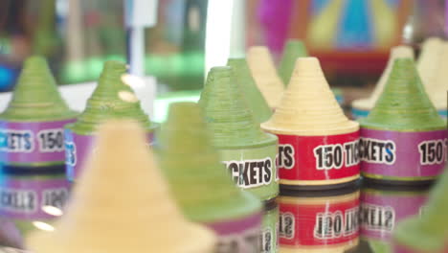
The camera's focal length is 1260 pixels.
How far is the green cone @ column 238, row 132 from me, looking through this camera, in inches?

About 25.7 in from the camera.

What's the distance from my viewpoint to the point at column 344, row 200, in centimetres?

I'd say 70.0 cm.

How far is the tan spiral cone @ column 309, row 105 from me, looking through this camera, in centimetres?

71.0 cm or so.

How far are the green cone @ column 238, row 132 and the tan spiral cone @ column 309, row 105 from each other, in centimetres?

Around 7.2 cm, point to point.

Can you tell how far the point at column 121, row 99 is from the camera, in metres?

Looks like 0.721 m.

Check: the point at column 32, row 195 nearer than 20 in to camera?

no

